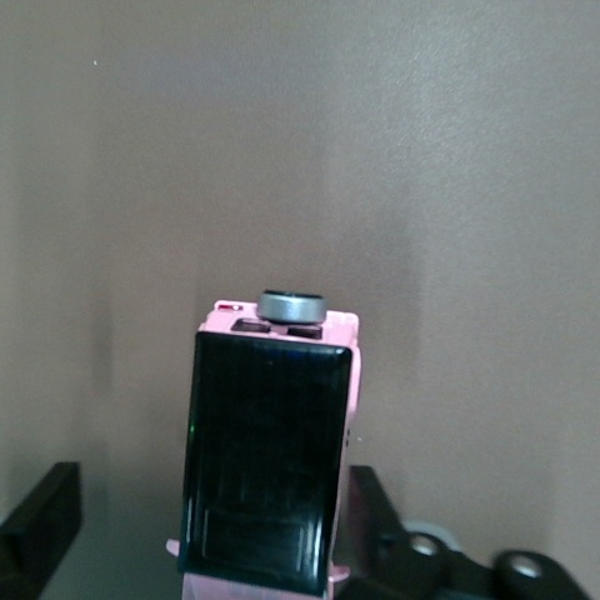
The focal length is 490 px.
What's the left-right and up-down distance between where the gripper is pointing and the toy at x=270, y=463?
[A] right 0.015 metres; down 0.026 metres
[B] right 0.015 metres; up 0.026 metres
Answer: [B]
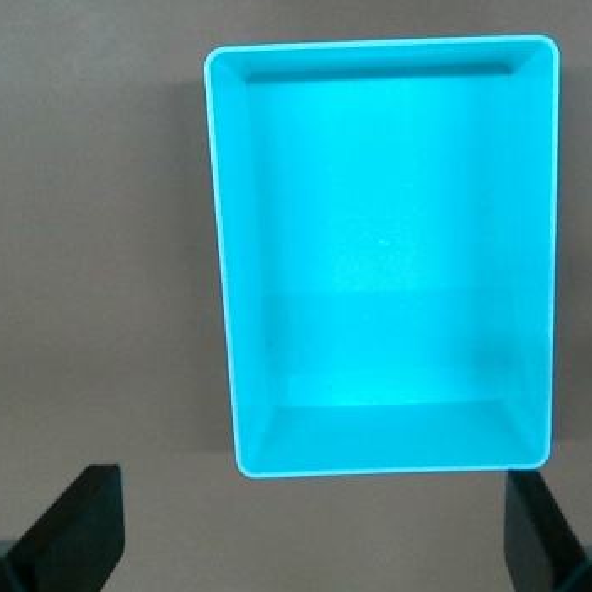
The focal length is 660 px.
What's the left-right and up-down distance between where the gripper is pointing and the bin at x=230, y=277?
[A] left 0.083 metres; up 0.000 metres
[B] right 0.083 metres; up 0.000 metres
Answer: [A]
